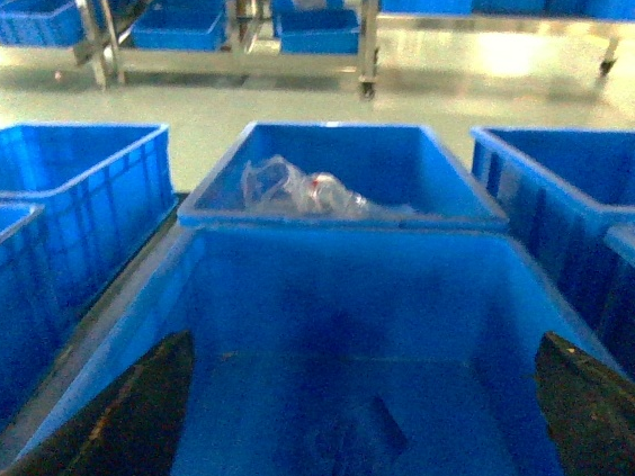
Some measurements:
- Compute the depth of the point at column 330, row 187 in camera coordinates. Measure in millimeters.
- 797 millimeters.
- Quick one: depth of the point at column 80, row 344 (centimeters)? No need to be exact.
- It's roughly 52 centimeters from the lens.
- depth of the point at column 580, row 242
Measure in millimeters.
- 496 millimeters, roughly.
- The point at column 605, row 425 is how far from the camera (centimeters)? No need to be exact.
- I'd estimate 8 centimeters.
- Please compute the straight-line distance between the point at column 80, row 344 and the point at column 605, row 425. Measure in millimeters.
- Just about 560 millimeters.
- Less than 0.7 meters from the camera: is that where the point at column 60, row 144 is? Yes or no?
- no
